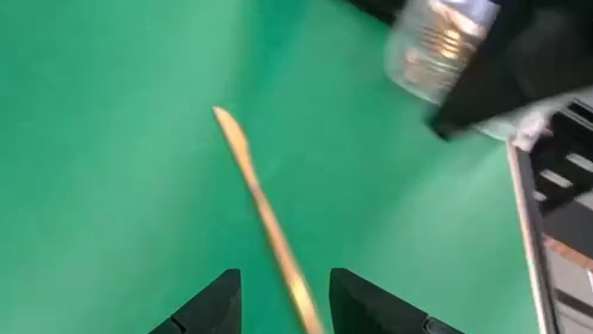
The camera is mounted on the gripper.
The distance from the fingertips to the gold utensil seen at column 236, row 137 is 0.230m.
